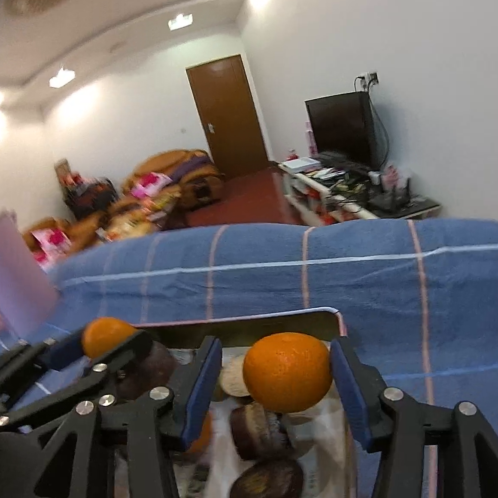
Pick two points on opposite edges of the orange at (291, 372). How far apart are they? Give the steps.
True span: about 3.7 cm
Edges: (243, 377), (331, 368)
Span in pixels = sqrt((331 - 243)^2 + (377 - 368)^2) = 88 px
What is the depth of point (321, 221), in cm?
182.8
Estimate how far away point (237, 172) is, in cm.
414.1
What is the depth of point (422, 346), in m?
0.164
